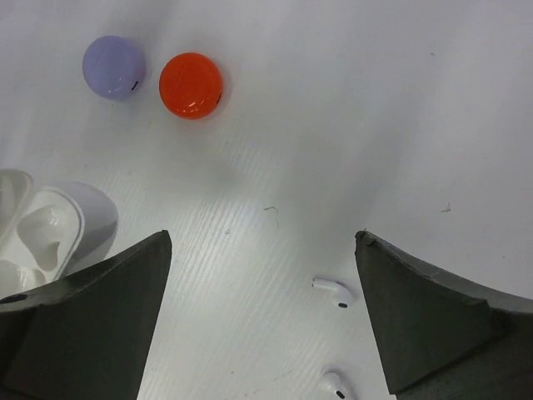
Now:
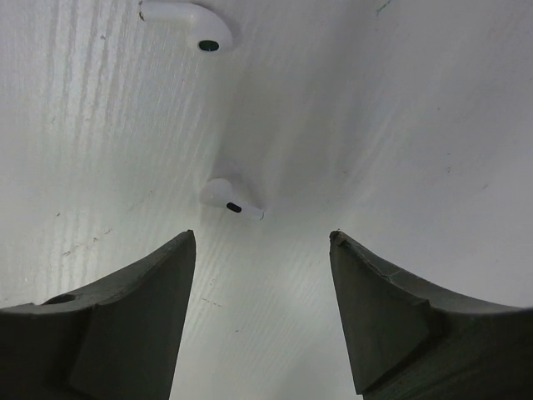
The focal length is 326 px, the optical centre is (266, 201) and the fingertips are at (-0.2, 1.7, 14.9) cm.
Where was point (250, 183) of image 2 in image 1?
[351, 381]
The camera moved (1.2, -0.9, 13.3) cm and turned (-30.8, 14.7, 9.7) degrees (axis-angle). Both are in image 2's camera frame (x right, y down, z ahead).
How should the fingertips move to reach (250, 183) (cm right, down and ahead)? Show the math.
Same point in image 1: (351, 381)
Lens distortion: small, but the parallax is too slight for a reliable depth
Estimated depth ≈ 15.5 cm
Right of the camera = (x − centre x) × depth ÷ focal length = (250 − 266) × 15.5 ÷ 326 = -0.8 cm
Down from the camera = (y − centre y) × depth ÷ focal length = (183 − 201) × 15.5 ÷ 326 = -0.9 cm
From the fingertips = (right, down, depth) − fingertips = (-0.8, -0.9, 15.5) − (-0.2, 1.7, 14.9) = (-0.6, -2.6, 0.6) cm
Would the fingertips close on that exact spot? no
